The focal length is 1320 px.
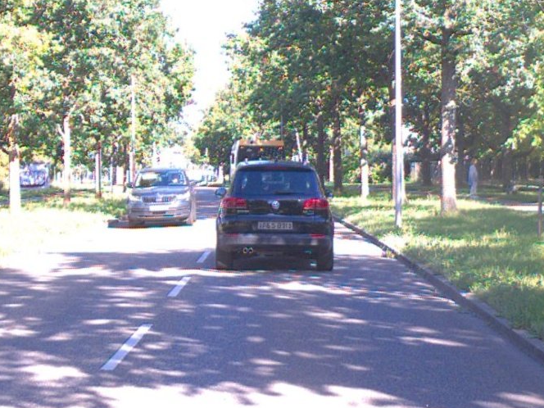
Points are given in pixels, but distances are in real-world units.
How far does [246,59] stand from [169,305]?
56.7 metres

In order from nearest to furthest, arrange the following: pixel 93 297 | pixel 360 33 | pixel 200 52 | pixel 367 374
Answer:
1. pixel 367 374
2. pixel 93 297
3. pixel 360 33
4. pixel 200 52

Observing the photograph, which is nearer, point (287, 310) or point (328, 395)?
point (328, 395)

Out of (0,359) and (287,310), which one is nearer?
(0,359)

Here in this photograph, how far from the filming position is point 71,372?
33.6 feet

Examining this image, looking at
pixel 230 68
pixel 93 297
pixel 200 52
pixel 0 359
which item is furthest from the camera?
pixel 200 52

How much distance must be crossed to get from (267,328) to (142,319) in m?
1.55

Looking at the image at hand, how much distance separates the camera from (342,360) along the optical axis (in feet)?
35.8

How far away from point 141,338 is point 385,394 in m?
3.53

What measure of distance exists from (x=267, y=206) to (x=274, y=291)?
2.76 metres

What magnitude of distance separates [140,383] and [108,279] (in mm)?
9734

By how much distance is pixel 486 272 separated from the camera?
17.3 metres

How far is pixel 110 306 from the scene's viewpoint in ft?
50.8

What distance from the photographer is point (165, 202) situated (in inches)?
1494

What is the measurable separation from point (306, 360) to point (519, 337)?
2.35m

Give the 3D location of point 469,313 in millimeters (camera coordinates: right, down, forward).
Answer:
(2188, 1157, 14632)

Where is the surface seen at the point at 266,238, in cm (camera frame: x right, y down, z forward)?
(-7, 48, 1944)

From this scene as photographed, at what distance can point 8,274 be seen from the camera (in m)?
21.2

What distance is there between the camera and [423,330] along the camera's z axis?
1314 centimetres

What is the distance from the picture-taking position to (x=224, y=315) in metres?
14.3

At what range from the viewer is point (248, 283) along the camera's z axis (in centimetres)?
1811

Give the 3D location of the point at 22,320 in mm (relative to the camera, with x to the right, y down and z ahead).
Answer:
(-2665, 1182, 14295)

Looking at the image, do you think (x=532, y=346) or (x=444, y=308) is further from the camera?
(x=444, y=308)
